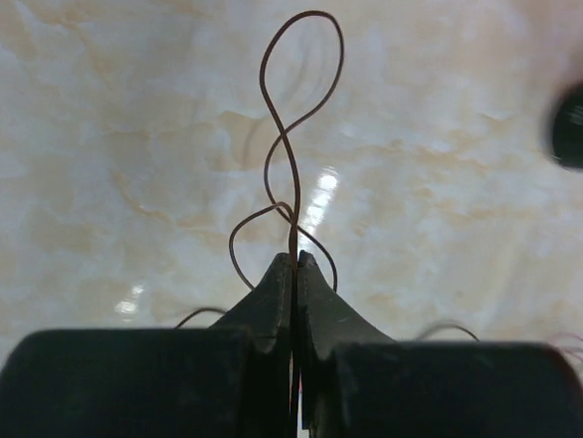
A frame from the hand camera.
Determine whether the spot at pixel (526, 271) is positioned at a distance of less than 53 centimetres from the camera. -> yes
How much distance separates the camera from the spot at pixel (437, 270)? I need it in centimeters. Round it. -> It's about 25 centimetres away.
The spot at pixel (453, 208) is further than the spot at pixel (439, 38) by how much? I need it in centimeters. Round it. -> The spot at pixel (453, 208) sits 3 centimetres further back.
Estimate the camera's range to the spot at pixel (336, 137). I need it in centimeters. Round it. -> 21 centimetres or so.
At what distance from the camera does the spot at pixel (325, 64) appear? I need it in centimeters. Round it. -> Estimated at 19 centimetres.
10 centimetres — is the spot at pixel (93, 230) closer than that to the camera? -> no
